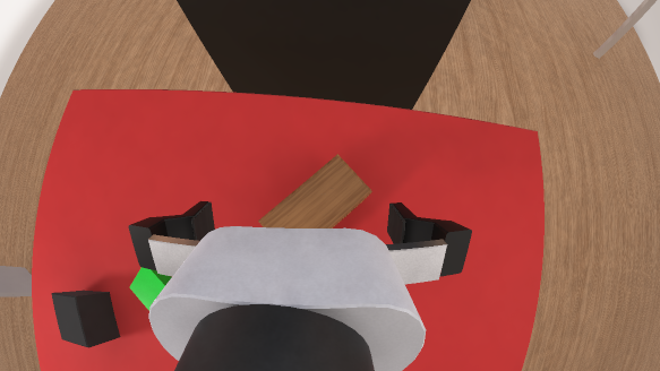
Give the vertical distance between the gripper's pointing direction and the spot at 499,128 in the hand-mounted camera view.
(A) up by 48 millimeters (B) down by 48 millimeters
A

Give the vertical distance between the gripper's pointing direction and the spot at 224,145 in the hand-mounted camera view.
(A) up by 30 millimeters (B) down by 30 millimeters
A

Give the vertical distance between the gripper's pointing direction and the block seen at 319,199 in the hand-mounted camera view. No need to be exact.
up by 4 millimeters

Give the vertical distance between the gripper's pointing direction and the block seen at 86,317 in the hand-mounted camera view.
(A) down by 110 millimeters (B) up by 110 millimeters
A

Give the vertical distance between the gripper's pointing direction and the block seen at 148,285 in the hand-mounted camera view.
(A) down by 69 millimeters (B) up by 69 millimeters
A

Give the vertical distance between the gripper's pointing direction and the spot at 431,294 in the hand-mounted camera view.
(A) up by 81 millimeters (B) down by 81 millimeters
B

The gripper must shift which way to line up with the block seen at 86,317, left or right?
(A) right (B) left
B

